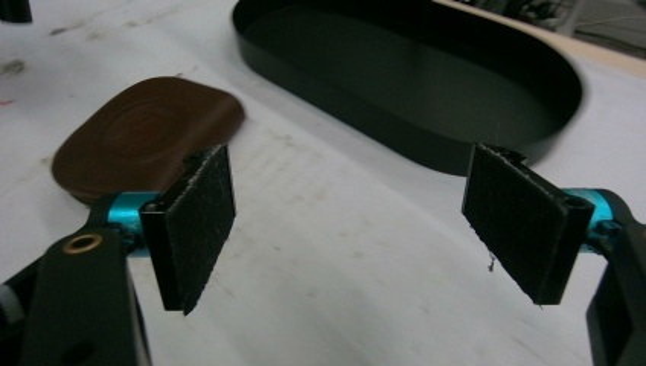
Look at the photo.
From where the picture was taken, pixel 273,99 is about 26.4 centimeters away.
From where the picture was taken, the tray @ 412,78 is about 27.6 centimeters away.
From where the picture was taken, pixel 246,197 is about 20.5 centimeters away.
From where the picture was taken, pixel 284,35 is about 32.2 centimeters away.
